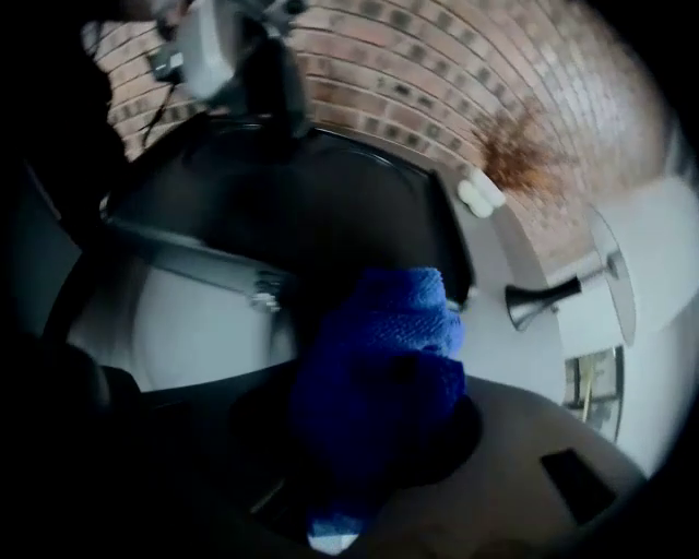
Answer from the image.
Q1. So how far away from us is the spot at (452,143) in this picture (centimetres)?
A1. 41.0 cm

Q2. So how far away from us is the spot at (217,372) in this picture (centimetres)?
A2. 9.7 cm

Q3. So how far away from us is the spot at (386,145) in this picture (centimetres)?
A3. 32.1 cm

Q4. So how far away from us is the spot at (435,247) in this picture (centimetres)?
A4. 11.1 cm

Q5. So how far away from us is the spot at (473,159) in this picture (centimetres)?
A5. 45.2 cm

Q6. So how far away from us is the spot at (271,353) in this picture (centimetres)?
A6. 11.8 cm

